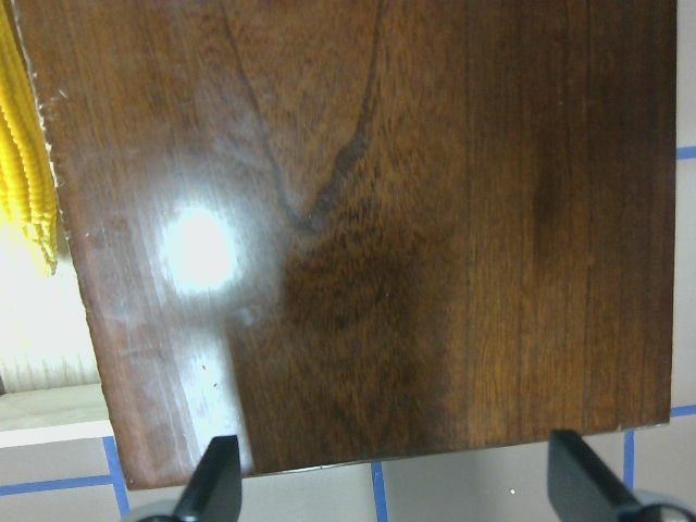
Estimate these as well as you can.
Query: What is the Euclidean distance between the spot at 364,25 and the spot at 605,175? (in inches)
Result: 4.6
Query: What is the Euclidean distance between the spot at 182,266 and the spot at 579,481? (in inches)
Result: 6.6
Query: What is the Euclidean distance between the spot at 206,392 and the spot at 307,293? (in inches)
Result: 2.6
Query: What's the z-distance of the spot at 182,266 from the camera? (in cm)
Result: 21.7
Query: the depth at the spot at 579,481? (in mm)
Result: 125
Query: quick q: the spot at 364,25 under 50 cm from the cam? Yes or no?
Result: yes
